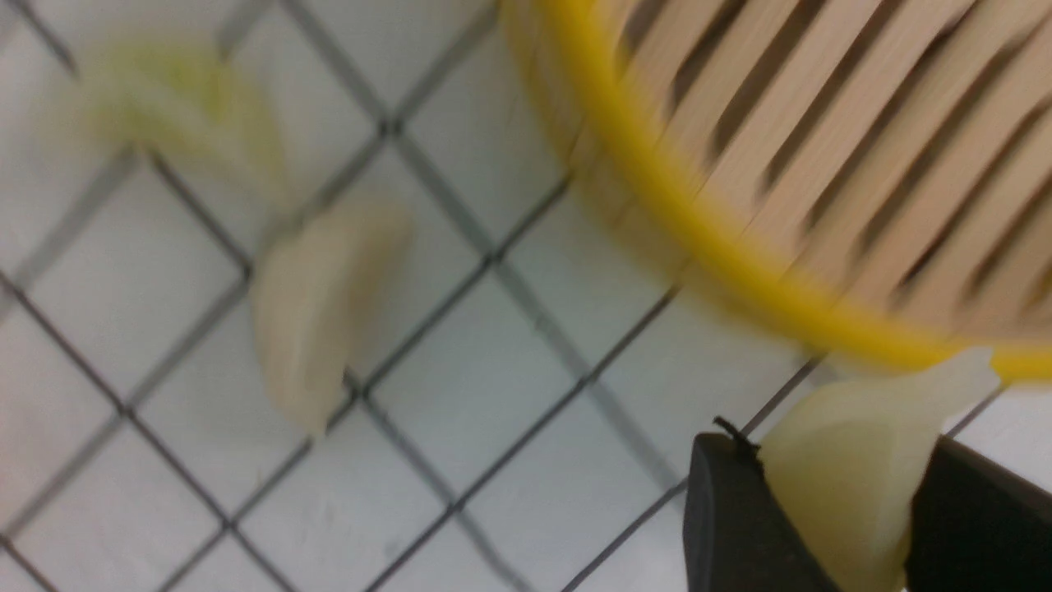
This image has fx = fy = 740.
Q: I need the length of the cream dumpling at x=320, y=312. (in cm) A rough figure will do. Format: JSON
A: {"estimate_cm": 6}
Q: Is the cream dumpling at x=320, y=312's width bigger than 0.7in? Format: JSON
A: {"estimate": true}
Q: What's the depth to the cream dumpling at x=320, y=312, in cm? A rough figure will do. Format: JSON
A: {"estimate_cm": 18}
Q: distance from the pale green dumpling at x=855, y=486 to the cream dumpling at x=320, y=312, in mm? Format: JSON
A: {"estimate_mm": 122}
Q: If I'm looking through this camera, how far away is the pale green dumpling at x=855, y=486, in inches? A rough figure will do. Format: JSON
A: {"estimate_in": 4}
